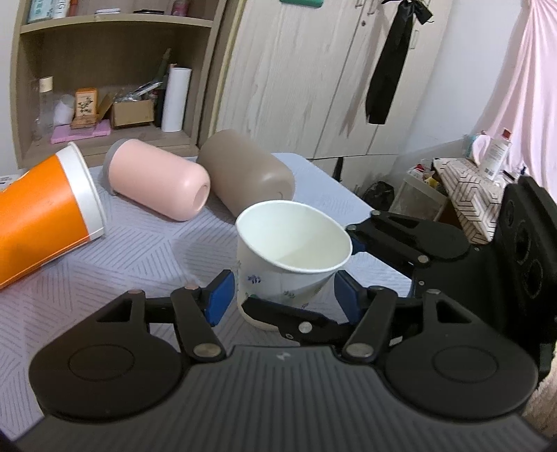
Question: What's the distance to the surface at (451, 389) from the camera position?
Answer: 3.9 centimeters

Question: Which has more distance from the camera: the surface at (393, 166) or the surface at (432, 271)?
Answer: the surface at (393, 166)

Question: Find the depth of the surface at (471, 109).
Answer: 98.6 centimeters

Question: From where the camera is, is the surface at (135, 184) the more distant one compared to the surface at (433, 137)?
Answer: no

